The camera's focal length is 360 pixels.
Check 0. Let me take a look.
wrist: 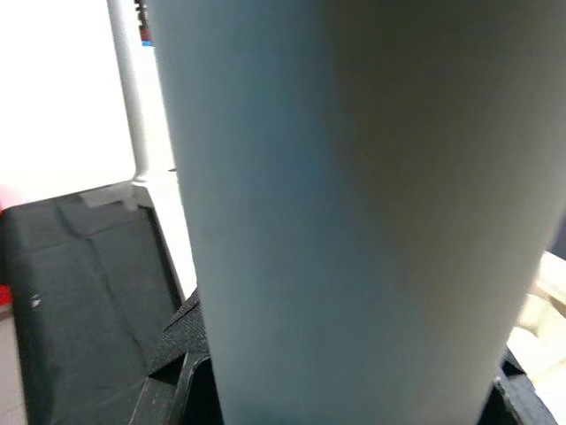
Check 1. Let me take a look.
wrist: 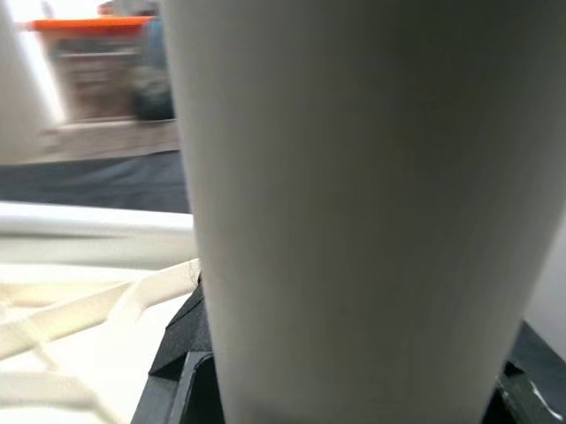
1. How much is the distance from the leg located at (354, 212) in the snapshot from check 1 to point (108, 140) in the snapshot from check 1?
100 cm.
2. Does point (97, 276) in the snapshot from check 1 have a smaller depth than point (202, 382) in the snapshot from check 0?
No.
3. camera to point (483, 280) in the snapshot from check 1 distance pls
5 cm.
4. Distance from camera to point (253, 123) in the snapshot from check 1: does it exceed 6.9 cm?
No.
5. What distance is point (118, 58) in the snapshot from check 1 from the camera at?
88 cm.
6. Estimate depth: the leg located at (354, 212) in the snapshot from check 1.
5 cm.
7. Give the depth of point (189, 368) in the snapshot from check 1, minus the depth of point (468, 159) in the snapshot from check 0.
2 cm.
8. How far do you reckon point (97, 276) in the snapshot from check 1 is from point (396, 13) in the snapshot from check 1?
37 cm.
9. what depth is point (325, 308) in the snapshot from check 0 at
5 cm.
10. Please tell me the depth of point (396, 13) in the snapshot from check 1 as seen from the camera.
4 cm.
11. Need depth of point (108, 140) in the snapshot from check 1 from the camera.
92 cm.
